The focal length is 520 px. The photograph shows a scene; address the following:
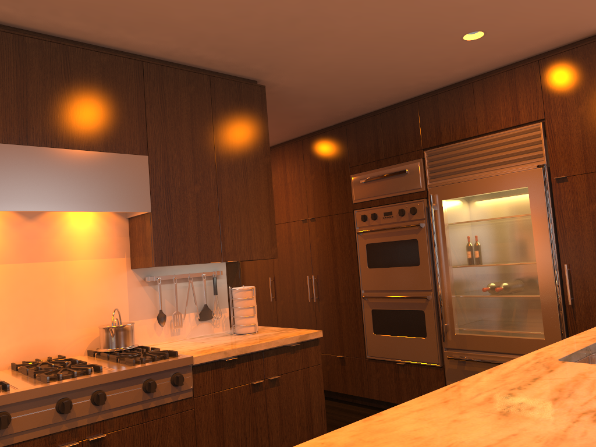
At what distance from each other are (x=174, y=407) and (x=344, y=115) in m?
2.95

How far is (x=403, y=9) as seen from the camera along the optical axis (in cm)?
265

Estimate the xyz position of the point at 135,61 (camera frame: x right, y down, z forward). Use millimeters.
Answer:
(-911, -911, 2901)

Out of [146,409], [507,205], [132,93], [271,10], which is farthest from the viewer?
[507,205]

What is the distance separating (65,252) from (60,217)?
197 millimetres

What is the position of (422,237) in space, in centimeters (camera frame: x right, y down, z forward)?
(98, 11, 407)

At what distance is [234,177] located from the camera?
3.27 metres

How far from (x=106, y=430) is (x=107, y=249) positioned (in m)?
1.09

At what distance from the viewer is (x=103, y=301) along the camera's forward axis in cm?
295

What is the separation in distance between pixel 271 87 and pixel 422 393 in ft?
8.65

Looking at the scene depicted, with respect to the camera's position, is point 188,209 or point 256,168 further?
point 256,168

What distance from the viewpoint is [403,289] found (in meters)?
4.21

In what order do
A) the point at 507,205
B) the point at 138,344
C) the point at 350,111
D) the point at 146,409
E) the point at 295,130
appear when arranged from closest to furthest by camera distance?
the point at 146,409 → the point at 138,344 → the point at 507,205 → the point at 350,111 → the point at 295,130

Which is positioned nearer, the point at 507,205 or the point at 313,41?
the point at 313,41

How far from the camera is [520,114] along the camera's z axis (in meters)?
3.50

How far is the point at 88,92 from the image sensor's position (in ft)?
8.86

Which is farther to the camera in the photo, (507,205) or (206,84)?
(507,205)

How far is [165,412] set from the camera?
2.44 meters

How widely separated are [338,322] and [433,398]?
3.30 metres

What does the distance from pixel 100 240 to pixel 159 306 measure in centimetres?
54

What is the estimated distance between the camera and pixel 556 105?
332 cm

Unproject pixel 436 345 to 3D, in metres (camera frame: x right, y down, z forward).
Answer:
(1.07, 0.94, 3.99)

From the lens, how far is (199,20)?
2.61 metres
